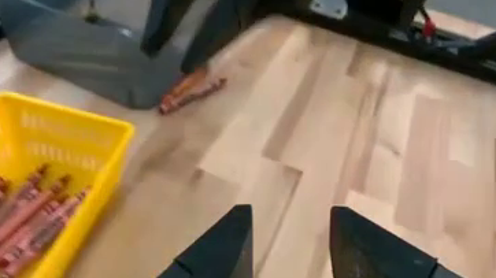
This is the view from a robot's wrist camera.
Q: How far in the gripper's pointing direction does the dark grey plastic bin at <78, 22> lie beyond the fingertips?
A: Approximately 31cm.
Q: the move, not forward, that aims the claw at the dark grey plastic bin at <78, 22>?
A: Left 16cm, up 3cm.
